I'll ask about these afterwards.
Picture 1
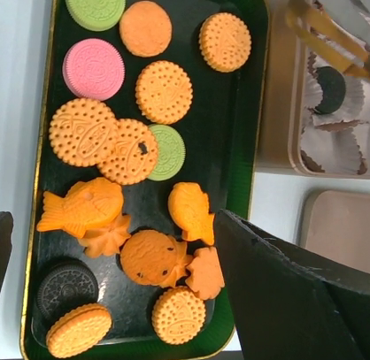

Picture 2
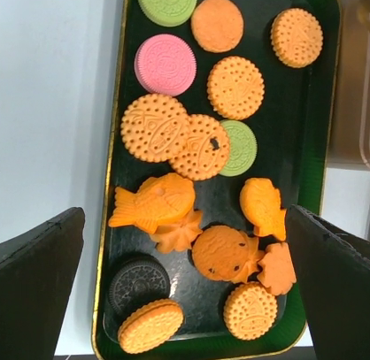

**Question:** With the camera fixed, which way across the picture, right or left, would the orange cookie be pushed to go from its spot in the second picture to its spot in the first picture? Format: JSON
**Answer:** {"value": "left"}

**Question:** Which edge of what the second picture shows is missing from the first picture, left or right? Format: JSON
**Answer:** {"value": "left"}

